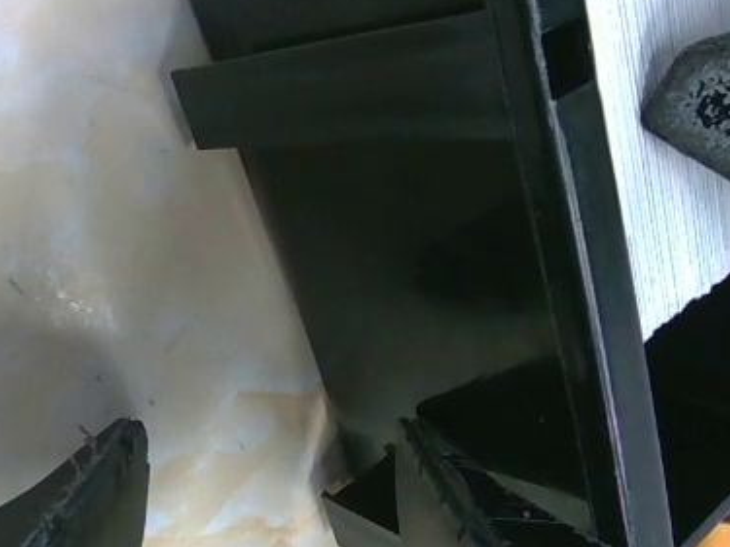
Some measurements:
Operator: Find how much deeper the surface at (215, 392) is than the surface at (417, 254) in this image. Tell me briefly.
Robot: Depth difference is 0.036 meters.
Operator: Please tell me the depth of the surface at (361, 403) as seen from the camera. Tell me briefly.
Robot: About 0.165 meters from the camera.
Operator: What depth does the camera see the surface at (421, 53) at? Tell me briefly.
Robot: Somewhere near 0.102 meters.
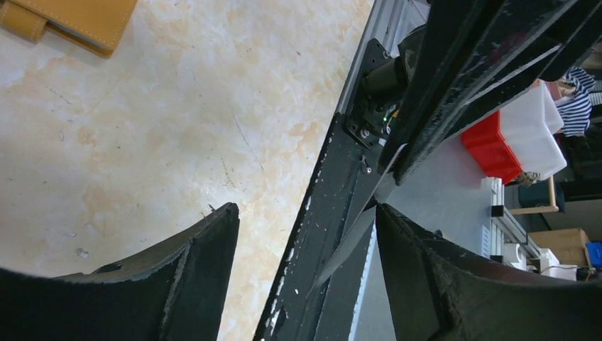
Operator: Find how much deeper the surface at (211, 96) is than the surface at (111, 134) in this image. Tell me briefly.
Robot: Depth difference is 0.065 meters.
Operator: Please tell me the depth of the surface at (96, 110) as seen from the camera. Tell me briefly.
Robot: About 0.239 meters from the camera.
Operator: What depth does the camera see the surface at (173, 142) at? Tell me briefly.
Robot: Somewhere near 0.274 meters.
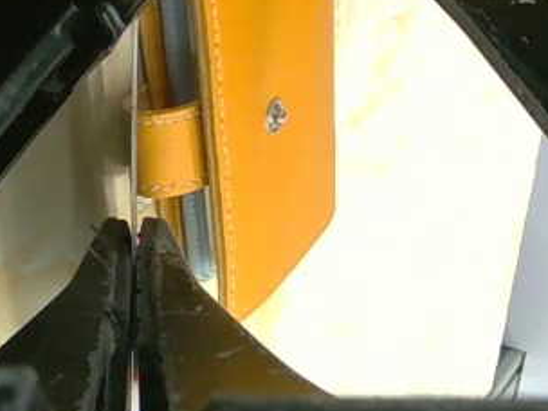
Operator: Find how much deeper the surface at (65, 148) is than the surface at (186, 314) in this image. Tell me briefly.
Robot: Depth difference is 0.066 meters.
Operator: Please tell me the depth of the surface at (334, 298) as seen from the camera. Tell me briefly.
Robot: About 0.324 meters from the camera.
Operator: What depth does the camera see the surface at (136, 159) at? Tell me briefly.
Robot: Somewhere near 0.171 meters.
